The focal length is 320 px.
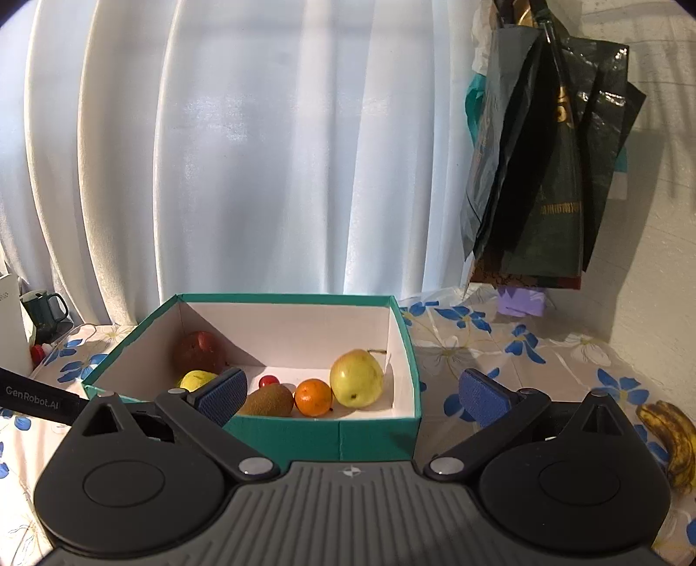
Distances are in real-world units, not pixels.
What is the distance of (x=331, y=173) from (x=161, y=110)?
305mm

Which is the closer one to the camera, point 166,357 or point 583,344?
point 166,357

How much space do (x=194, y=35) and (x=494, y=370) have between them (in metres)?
0.681

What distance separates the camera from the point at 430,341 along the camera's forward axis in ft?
1.627

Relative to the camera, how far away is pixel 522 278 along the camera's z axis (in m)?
0.413

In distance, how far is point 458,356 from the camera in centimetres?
45.6

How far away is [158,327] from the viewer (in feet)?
1.123

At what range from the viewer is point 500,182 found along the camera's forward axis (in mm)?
325

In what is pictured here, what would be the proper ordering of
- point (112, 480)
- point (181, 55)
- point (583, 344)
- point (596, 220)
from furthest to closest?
point (583, 344) > point (181, 55) > point (596, 220) > point (112, 480)

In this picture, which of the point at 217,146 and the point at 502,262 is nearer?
the point at 502,262

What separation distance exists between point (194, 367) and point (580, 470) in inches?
15.55

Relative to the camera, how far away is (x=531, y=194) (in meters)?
0.337

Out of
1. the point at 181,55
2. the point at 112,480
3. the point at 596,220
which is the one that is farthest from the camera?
the point at 181,55

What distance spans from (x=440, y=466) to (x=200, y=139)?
1.738 ft

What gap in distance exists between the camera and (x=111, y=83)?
338mm

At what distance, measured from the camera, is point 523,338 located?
0.470 m

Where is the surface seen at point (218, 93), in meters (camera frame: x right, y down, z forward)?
(-0.209, -0.313, 0.408)

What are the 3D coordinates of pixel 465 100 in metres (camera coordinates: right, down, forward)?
(0.201, -0.339, 0.473)

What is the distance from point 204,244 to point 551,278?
53.1 centimetres

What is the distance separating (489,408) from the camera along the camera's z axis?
9.7 centimetres

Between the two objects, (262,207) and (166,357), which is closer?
(166,357)

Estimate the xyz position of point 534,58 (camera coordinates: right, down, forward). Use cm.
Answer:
(19.9, -25.4, 24.0)

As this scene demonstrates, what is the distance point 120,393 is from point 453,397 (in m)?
0.378
